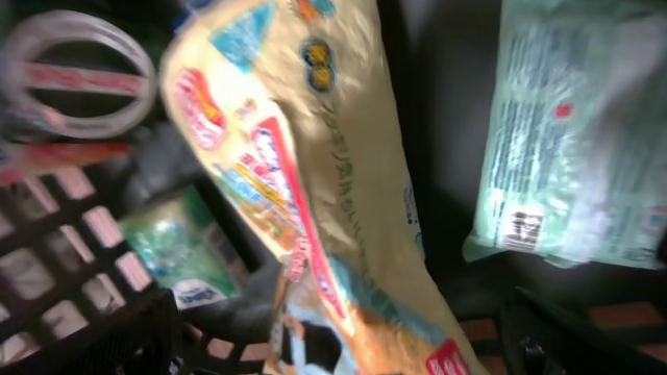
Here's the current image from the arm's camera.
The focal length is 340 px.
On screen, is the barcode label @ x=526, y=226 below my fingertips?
no
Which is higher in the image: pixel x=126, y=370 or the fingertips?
the fingertips
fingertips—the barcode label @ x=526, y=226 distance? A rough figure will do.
11 centimeters
